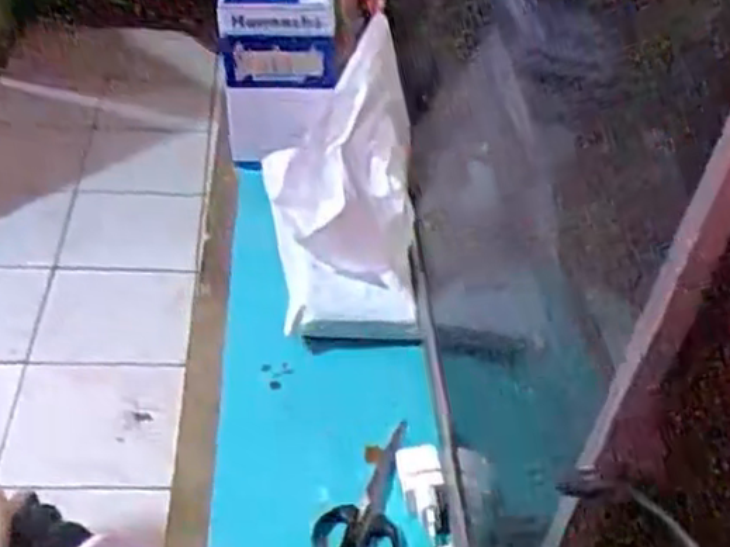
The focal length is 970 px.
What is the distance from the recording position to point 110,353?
6.212ft

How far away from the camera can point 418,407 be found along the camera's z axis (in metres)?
0.879

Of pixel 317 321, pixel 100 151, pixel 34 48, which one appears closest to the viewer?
pixel 317 321

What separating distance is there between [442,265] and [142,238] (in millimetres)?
1077

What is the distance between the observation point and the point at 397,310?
34.84 inches

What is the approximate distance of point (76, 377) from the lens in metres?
1.856

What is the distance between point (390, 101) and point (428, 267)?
15.6 cm

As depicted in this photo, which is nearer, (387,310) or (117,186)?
(387,310)

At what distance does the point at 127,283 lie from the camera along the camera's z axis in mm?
1908

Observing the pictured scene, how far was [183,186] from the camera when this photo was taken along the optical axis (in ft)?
5.938

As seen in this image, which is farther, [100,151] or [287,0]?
[100,151]

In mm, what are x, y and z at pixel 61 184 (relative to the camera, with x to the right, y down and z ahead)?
(-577, -168, 1848)

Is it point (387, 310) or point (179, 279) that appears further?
point (179, 279)

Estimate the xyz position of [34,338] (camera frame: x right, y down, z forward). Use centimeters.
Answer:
(-65.7, 12.9, 192.8)

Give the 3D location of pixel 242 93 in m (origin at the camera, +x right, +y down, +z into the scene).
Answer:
(-0.129, -0.189, 1.025)

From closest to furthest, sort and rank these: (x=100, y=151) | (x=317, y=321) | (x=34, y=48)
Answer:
(x=317, y=321) < (x=34, y=48) < (x=100, y=151)

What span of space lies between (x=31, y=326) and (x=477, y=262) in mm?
1312

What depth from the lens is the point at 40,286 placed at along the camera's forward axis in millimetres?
1928

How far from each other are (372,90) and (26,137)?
1.145 m

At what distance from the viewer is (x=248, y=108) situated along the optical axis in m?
1.040

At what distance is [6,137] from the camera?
5.833 ft

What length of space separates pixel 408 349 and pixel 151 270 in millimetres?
1112

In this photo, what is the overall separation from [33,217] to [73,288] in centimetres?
16.8
